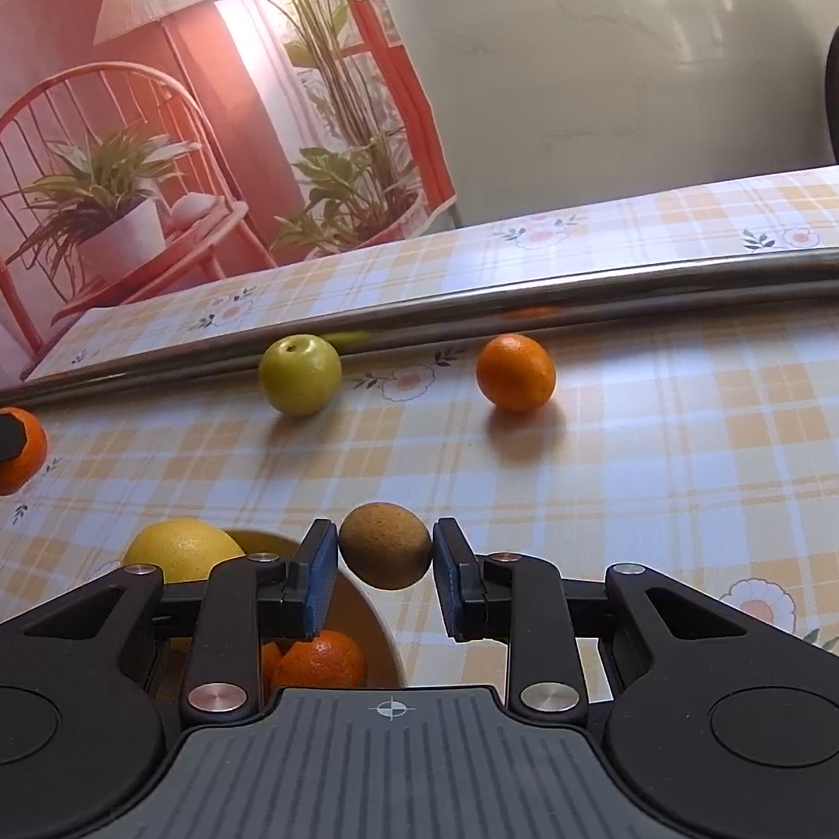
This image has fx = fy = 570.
[request] If you flipped this picture across its vertical axis, on which side of the tangerine at (517, 377) would the long metal tube be: right or left?
[A] left
[B] right
[reply] A
[request] In standard pixel coordinates, does the tangerine at (517, 377) have a smaller x-coordinate than the long metal tube?
[A] no
[B] yes
[reply] B
